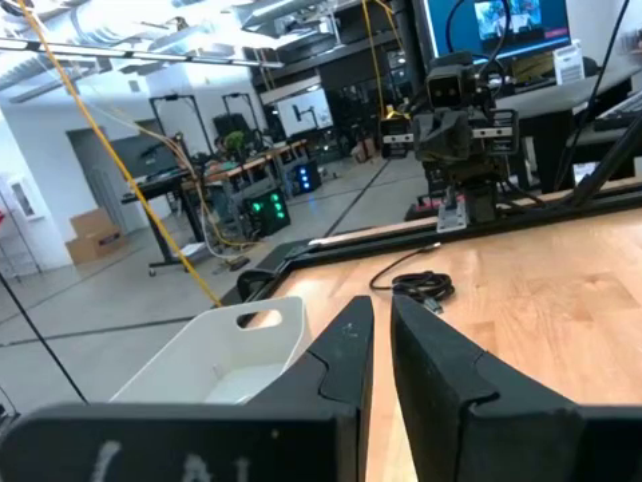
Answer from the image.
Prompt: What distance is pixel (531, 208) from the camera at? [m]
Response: 0.725 m, roughly.

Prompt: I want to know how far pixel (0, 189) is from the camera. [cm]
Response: Around 564.7 cm.

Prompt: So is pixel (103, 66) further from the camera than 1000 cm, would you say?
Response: No

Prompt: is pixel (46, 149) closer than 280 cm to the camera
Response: No

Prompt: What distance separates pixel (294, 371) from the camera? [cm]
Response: Looks like 6.8 cm.

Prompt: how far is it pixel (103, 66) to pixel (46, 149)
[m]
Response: Straight line: 1.360 m.

